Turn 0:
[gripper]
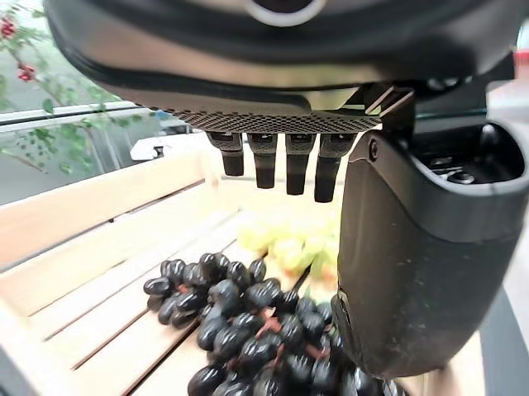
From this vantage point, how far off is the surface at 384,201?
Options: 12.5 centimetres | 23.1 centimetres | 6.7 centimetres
6.7 centimetres
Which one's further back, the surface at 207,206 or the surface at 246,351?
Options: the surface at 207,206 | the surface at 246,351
the surface at 207,206
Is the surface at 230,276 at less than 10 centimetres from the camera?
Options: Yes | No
No
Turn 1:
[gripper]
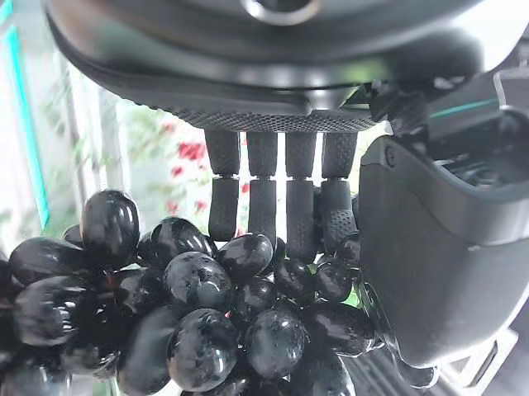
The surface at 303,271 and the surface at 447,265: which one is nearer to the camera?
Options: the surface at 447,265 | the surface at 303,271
the surface at 447,265
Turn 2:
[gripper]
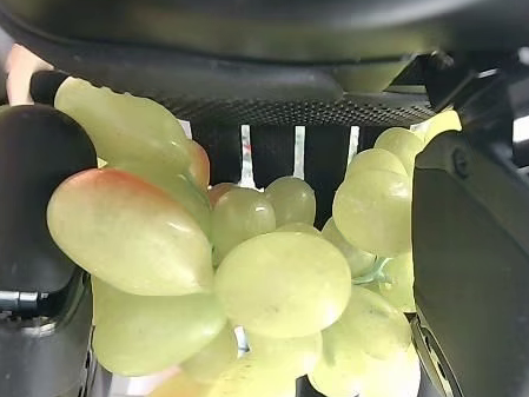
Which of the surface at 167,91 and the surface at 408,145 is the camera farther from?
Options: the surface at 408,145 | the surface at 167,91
the surface at 408,145
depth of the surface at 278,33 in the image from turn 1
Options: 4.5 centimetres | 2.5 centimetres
4.5 centimetres
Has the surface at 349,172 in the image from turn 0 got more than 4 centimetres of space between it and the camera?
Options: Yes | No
Yes
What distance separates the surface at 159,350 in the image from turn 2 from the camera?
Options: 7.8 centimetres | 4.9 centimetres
7.8 centimetres
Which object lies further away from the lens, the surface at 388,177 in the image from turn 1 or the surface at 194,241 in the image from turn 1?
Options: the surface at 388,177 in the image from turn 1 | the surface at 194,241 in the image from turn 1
the surface at 194,241 in the image from turn 1
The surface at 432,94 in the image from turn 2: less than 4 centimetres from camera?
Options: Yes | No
No
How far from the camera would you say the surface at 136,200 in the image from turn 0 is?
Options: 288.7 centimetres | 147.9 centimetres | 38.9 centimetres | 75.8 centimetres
38.9 centimetres
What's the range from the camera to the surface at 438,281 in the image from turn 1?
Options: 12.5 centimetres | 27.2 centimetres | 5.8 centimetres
5.8 centimetres
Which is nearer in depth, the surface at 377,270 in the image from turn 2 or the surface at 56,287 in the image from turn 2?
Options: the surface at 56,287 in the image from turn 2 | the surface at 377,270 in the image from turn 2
the surface at 56,287 in the image from turn 2
